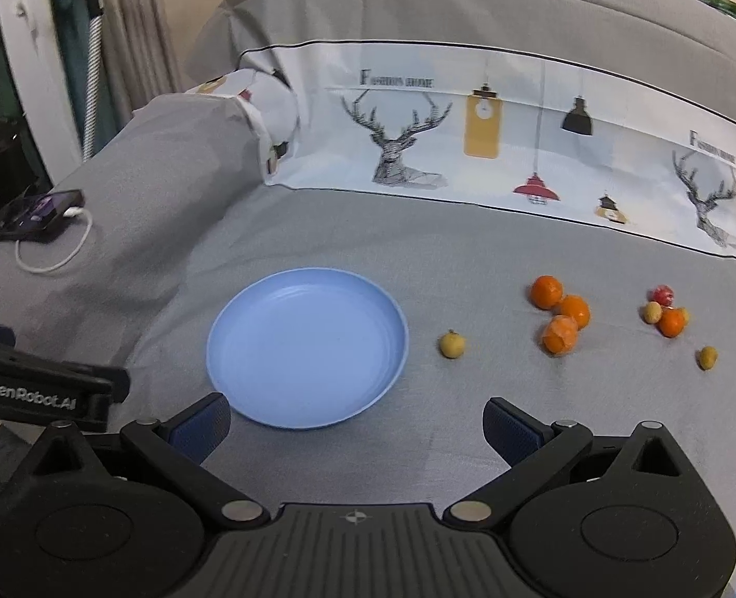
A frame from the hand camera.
Q: Estimate the extra distance from the camera to the surface at <571, 169> compared with the surface at <103, 196>. Give it in centimetres. A rough figure will do. Digits only.
A: 24
Q: depth of the surface at <81, 313>
Give it in centimetres. A rough figure will do. Digits only.
A: 30
Q: How far does the surface at <233, 531> lie from the point of view of this shot (centimetres)? A rough figure will do. Digits only.
A: 5
Q: The surface at <175, 12> closer than the surface at <270, 273>? Write 1 for yes and 0 for no.
A: 0
Q: Is the gap between the camera and the surface at <412, 62> smaller than 80 centimetres? Write 1 for yes and 0 for no.
A: 1
